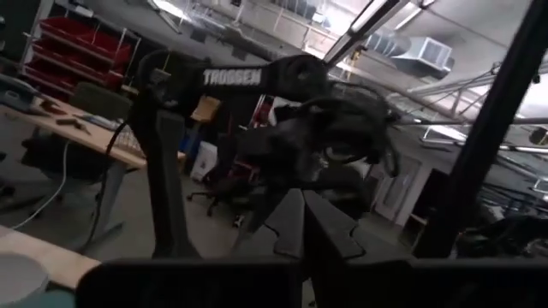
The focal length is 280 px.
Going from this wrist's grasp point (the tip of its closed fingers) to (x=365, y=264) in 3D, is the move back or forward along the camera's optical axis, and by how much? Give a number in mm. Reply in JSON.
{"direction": "back", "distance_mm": 60}

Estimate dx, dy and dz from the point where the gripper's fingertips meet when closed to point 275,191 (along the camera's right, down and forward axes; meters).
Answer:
(-0.011, 0.019, 0.199)

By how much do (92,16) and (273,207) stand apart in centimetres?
525.9

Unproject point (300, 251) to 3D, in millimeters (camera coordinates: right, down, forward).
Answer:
(5, 21, 62)

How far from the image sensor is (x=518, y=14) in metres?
2.555

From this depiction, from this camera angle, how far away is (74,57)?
405.4cm

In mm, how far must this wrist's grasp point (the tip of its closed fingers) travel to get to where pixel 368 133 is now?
250

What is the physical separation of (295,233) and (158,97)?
1.312 feet

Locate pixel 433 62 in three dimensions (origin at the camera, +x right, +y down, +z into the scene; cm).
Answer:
(185.8, -111.6, 323.7)

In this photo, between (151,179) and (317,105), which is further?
(151,179)

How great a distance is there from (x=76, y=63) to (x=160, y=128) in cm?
474.4

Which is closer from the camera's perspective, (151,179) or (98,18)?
(151,179)

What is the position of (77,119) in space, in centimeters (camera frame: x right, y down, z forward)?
(-136.4, -25.6, 188.5)

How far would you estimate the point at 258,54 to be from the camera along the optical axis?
14.488ft

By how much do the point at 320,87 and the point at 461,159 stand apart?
24.8 centimetres

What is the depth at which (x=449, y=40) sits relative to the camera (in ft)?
10.628

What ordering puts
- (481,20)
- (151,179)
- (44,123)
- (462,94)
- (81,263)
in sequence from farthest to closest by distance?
(462,94) > (481,20) > (44,123) > (81,263) > (151,179)

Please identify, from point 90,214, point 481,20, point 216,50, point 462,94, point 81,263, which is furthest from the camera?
point 216,50

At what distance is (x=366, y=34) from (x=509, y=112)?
2413 millimetres

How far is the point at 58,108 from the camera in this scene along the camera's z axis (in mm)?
1989

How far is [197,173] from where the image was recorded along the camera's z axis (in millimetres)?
3804

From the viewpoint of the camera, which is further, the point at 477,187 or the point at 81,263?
the point at 81,263

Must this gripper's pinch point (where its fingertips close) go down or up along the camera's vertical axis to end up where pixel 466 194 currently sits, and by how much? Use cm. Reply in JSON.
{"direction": "down", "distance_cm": 3.6}

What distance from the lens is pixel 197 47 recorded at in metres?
4.344

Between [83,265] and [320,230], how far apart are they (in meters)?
0.646

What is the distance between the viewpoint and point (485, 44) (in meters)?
3.037

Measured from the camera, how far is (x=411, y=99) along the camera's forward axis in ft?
13.357
